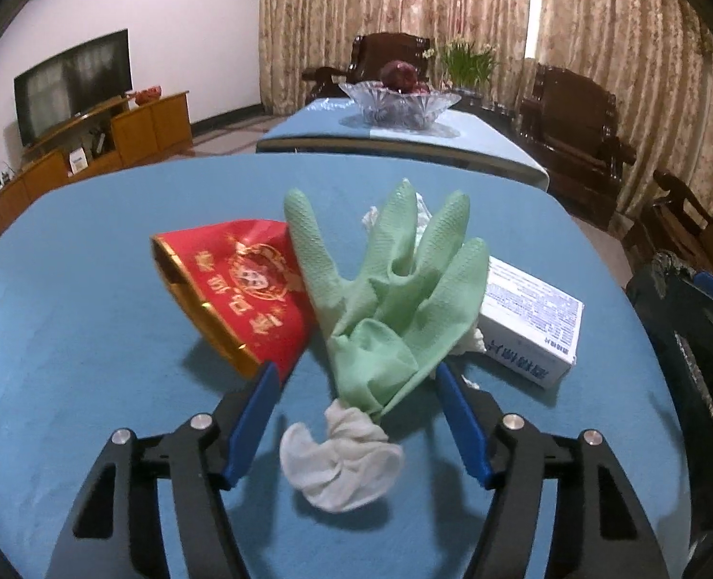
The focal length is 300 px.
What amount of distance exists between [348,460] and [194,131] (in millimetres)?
3525

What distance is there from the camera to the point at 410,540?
0.090 metres

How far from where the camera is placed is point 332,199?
0.965 feet

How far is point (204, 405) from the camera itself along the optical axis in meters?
0.134

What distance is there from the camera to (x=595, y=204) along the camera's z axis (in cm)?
135.7

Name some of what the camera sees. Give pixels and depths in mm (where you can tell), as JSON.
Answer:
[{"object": "white box", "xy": [529, 323], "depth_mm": 140}, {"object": "crumpled white tissue", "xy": [337, 462], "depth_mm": 93}, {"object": "green rubber glove", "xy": [395, 304], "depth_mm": 130}, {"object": "blue tablecloth", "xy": [93, 342]}]

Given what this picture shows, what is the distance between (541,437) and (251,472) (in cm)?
12.0

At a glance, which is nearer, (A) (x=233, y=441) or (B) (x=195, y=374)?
(A) (x=233, y=441)

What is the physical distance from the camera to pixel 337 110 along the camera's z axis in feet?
2.278

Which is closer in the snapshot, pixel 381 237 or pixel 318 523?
pixel 318 523

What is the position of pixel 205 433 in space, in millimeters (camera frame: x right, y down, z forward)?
(-40, 38, 65)

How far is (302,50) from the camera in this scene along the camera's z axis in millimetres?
2464

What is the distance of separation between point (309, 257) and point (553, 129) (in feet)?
7.937

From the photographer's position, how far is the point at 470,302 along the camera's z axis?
0.122m

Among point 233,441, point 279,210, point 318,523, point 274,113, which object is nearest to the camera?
point 233,441

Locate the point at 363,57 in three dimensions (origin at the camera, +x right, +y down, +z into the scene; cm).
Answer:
(6.2, -212.4, 209.1)

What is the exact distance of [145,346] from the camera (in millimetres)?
157

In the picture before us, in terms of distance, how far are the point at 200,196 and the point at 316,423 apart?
30.1cm
